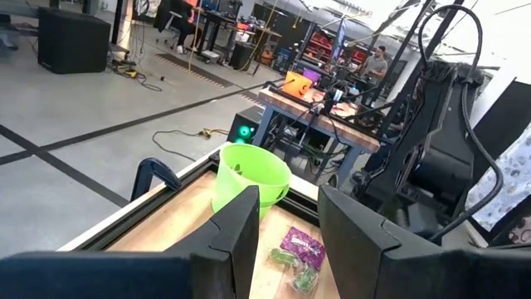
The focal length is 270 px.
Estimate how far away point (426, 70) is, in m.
0.508
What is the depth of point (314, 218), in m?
0.608
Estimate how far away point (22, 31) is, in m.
3.007
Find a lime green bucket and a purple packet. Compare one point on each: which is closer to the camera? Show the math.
Lime green bucket: at (251, 166), depth: about 58.8 cm
Purple packet: at (299, 244), depth: about 52.5 cm
Depths: 52.5 < 58.8
Closer: purple packet
